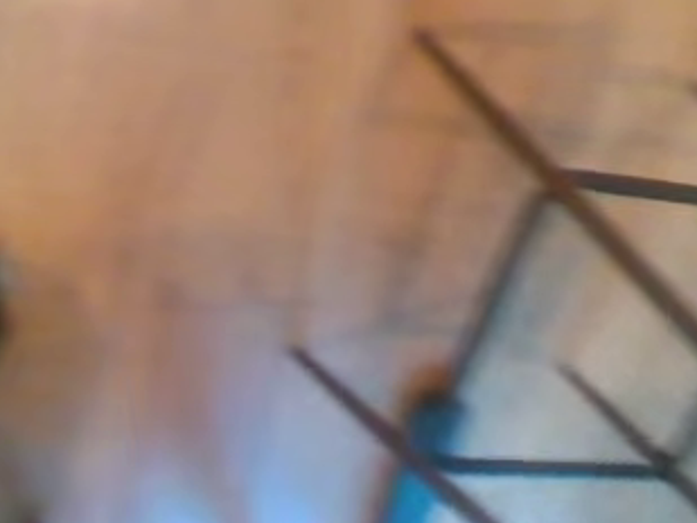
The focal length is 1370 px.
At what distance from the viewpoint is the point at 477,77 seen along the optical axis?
0.506 metres

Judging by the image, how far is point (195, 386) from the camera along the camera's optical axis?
533 millimetres

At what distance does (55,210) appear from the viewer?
45.6 centimetres

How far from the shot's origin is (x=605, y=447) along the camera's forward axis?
2.240ft

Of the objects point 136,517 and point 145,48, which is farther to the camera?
point 136,517

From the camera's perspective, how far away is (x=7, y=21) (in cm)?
40.7

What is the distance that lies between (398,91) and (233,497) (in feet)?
0.637

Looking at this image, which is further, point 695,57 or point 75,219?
point 695,57

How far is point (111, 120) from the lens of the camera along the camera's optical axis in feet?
1.458

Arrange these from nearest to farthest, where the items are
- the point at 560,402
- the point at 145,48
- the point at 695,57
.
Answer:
the point at 145,48 < the point at 695,57 < the point at 560,402

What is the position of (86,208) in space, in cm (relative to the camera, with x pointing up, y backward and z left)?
(1.8, -46.1, 8.9)

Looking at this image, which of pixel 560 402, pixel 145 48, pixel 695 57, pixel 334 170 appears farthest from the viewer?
pixel 560 402

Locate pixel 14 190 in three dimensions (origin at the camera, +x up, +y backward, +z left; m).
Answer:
(0.023, -0.444, 0.109)

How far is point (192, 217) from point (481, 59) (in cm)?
11.9

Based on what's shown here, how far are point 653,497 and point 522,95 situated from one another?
29.8 cm

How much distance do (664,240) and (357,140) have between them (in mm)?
184

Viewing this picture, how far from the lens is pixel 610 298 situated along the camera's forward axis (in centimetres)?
62.4

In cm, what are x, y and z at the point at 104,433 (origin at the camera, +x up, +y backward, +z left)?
(-6.7, -52.8, 9.4)

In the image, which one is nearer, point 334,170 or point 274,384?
point 334,170

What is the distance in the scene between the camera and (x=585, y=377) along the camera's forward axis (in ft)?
2.117

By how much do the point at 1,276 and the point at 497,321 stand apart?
230 mm

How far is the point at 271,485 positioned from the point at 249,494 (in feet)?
0.034

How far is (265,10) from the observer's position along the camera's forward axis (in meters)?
0.449
